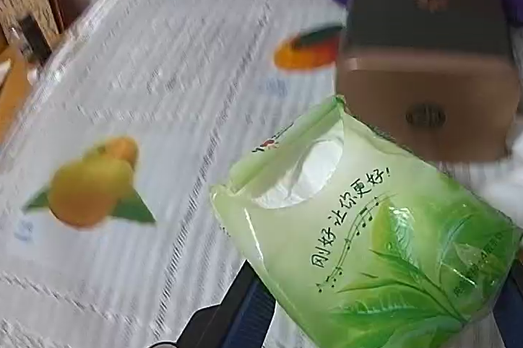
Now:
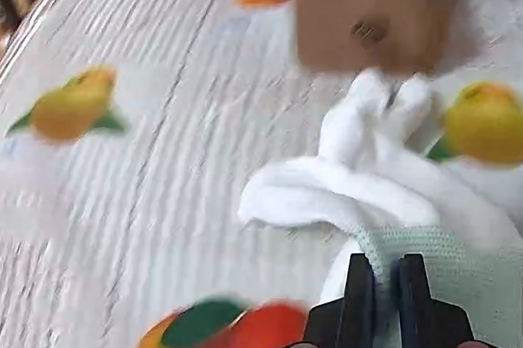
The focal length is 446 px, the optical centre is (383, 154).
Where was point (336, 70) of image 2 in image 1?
hidden
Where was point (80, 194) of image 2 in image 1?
[103, 290]
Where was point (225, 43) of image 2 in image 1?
[261, 115]
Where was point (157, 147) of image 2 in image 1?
[187, 242]
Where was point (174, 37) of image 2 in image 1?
[203, 105]
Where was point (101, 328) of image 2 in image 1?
out of view
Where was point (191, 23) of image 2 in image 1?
[222, 87]
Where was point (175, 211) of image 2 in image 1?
hidden
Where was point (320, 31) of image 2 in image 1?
[369, 115]
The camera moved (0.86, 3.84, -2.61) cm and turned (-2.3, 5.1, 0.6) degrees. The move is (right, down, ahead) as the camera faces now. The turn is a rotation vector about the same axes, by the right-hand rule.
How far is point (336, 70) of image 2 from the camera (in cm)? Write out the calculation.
Match in image 1: hidden, so can't triangulate
Estimated depth ≈ 24.7 cm
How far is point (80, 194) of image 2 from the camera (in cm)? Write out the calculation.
Match in image 1: (103, 290)
Lens distortion: too large to triangulate
Estimated depth ≈ 18.9 cm
